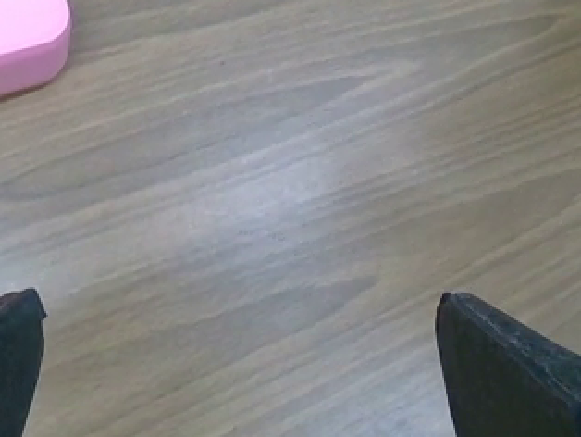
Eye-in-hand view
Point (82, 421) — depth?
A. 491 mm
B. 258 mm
B.
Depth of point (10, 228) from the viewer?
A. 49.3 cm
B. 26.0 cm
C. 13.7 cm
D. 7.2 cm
B.
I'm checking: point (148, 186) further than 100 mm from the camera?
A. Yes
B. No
A.
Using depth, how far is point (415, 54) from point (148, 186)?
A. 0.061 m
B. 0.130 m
B.
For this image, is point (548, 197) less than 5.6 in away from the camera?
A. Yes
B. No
B.
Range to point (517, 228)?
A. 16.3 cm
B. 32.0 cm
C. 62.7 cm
B.
